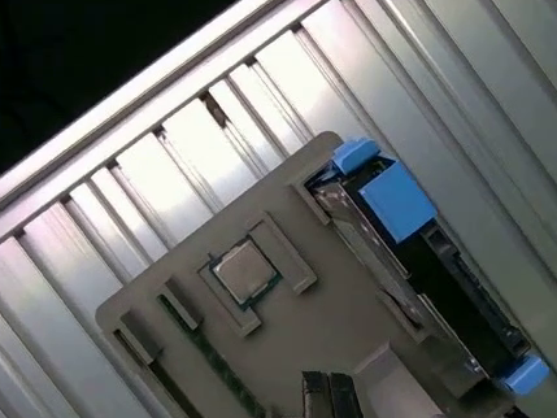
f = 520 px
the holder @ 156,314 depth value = 13.8 in
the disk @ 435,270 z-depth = 8.0 in
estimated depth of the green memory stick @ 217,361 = 13.3 in
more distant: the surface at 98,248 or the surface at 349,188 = the surface at 98,248
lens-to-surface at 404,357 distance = 13.9 in
